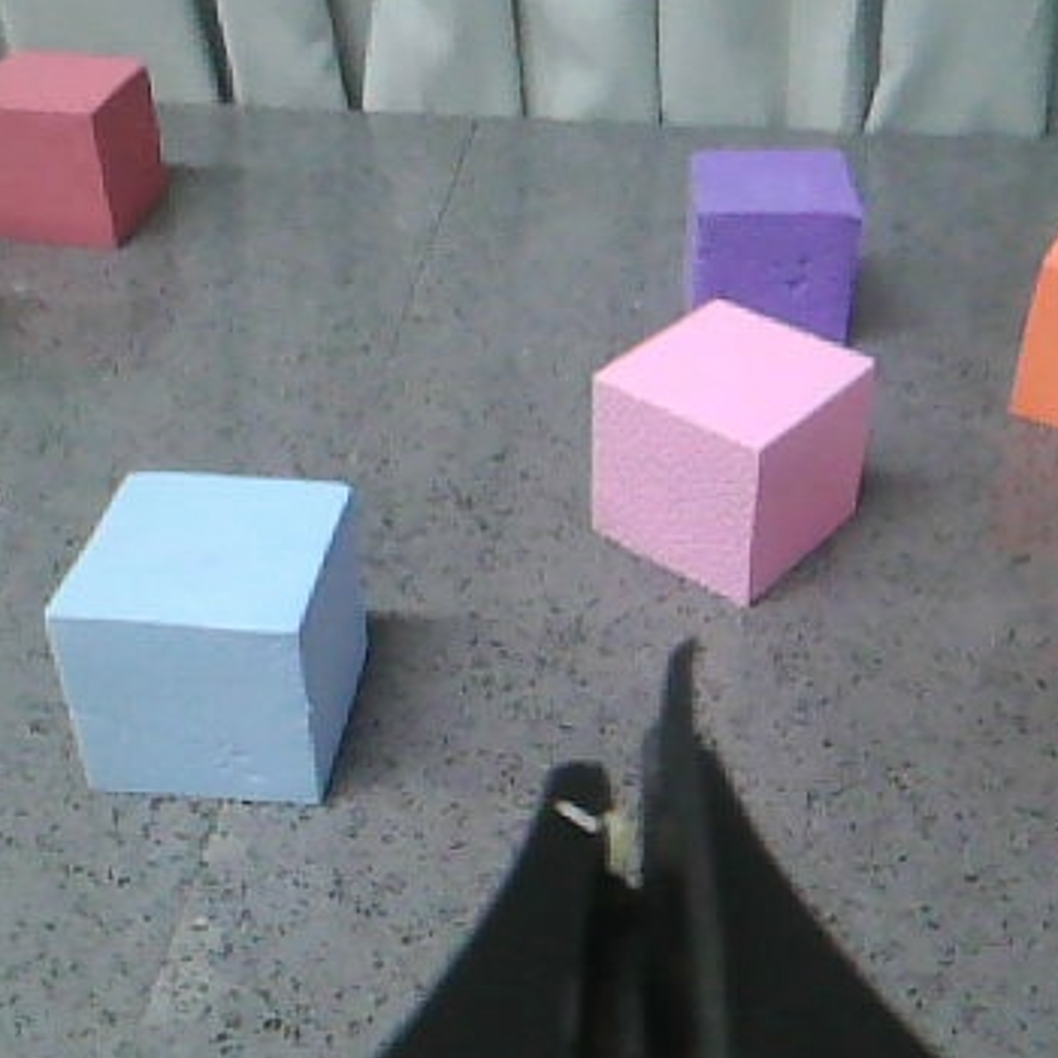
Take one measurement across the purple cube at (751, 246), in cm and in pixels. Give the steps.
Real size: about 6.1 cm
Opposite edges: (690, 246), (860, 246)
Size in the image = 860 - 690 = 170 px
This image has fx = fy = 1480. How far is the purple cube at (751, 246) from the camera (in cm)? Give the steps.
Distance = focal length * real size / size in the image = 1480 * 6.1 / 170 = 53.1 cm
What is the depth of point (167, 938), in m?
0.35
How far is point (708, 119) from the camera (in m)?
0.74
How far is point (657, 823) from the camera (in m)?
0.10
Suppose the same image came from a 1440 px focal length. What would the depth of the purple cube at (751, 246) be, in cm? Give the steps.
Distance = focal length * real size / size in the image = 1440 * 6.1 / 170 = 51.7 cm
